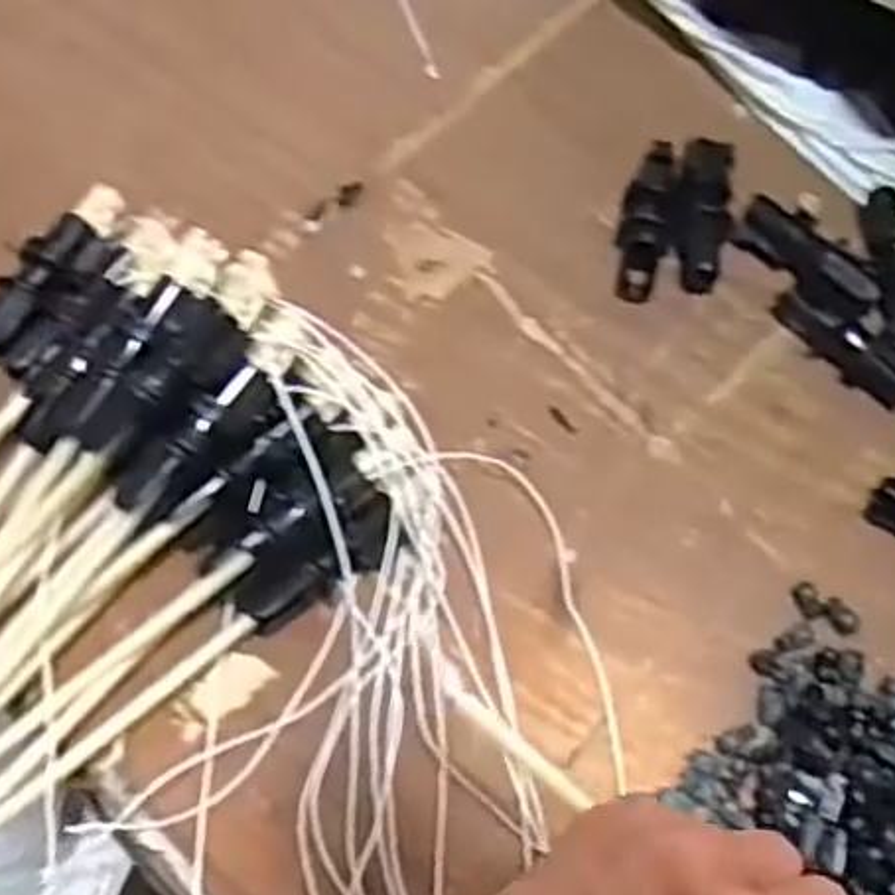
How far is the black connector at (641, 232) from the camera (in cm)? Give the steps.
Endpoints: (656, 140), (633, 304)
Actual size ≈ 7.0 cm
Size in pixels = √((656 - 633)² + (304 - 140)²) = 166 px
Focal length ≈ 1190 px
Depth = focal length · actual size / size in pixels = 1190 · 7.0 / 166 = 50.2 cm
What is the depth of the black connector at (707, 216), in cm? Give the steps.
Endpoints: (710, 138), (696, 294)
Actual size ≈ 6.7 cm
Size in pixels = √((710 - 696)² + (294 - 138)²) = 157 px
Depth = focal length · actual size / size in pixels = 1190 · 6.7 / 157 = 50.8 cm
